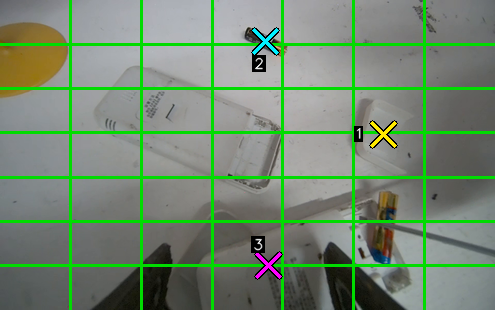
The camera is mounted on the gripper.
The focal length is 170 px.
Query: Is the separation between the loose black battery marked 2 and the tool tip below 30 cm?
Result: Yes
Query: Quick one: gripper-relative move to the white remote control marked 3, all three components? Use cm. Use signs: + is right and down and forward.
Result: 1.3, 1.1, 0.0
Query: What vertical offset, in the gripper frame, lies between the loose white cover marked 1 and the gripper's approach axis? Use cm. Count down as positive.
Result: -3.2
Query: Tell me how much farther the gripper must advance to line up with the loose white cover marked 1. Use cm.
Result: 7.8
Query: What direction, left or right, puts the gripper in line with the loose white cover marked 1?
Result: right
